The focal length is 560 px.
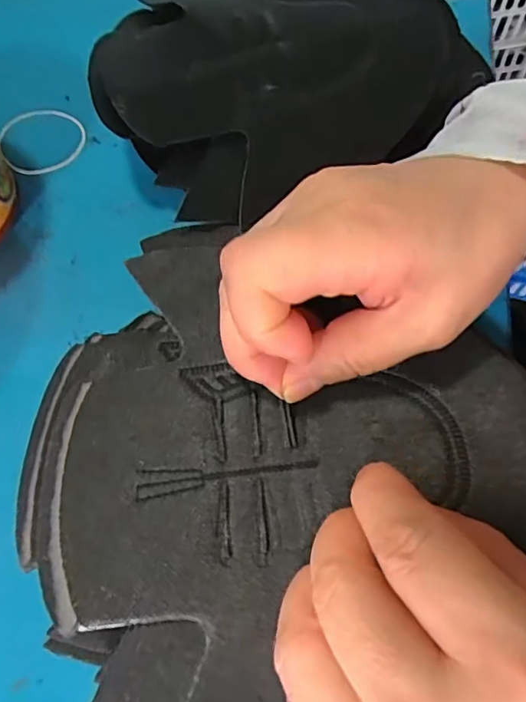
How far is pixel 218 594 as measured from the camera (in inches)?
7.29

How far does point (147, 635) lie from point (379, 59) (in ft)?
0.988

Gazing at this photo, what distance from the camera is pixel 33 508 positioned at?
0.695 feet

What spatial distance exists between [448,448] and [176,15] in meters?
0.286

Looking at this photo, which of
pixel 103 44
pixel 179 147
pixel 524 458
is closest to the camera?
pixel 524 458

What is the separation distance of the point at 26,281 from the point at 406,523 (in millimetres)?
248

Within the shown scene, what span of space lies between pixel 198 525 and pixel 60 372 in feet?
0.309

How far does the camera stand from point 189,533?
7.66 inches

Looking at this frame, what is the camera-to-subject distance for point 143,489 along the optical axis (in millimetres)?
203

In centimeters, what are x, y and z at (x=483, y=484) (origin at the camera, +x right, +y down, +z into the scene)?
(7.9, 4.8, 20.1)

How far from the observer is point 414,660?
0.427 ft

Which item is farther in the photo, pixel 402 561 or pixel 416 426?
pixel 416 426

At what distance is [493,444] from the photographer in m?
0.207

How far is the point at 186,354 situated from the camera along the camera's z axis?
0.225 meters

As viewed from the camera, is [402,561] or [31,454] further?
[31,454]

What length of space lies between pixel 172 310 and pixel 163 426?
0.052 metres

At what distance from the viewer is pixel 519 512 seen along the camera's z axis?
19.6 centimetres

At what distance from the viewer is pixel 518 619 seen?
12.6 centimetres

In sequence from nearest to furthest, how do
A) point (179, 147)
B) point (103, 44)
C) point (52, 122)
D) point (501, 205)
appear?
point (501, 205)
point (179, 147)
point (103, 44)
point (52, 122)

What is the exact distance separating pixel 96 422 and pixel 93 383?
0.017m

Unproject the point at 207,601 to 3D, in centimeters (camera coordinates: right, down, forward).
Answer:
(-1.8, 8.2, 18.5)

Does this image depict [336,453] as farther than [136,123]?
No

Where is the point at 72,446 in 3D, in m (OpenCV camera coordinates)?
(-0.074, 0.037, 0.216)
